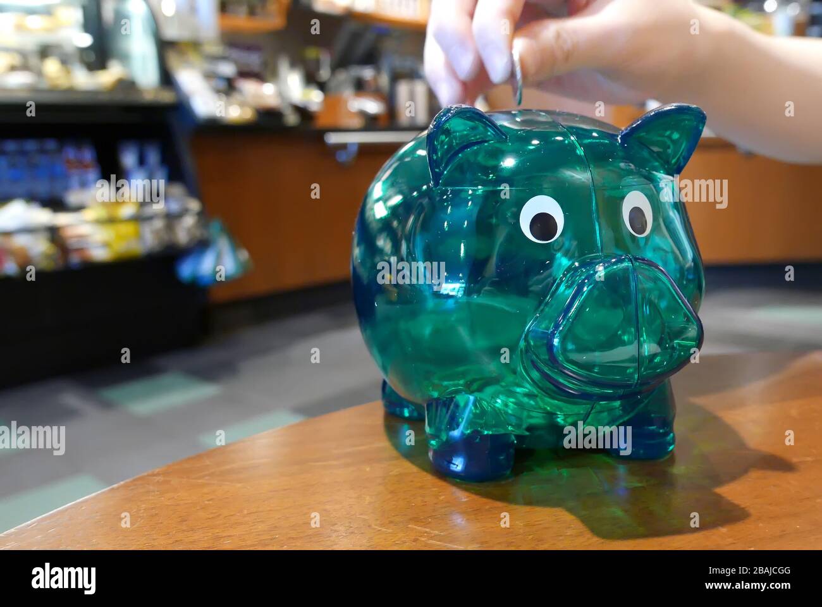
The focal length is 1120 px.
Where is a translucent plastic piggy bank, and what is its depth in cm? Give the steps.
Position in the image: (533, 283)
Endpoints: (470, 477), (585, 118)
Size in the image = √((585 - 470)² + (477 - 118)²) = 377 px
Real size ≈ 12.4 cm
Distance from the camera = focal length × real size / size in the image = 1120 × 12.4 / 377 = 36.8 cm
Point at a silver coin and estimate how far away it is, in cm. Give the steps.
Position in the image: (517, 76)
Endpoints: (515, 49), (518, 105)
Size in the image = √((518 - 515)² + (105 - 49)²) = 56 px
Real size ≈ 2.0 cm
Distance from the camera = focal length × real size / size in the image = 1120 × 2.0 / 56 = 40.0 cm
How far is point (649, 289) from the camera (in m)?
0.343
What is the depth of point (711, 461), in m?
0.389
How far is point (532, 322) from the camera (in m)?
0.353
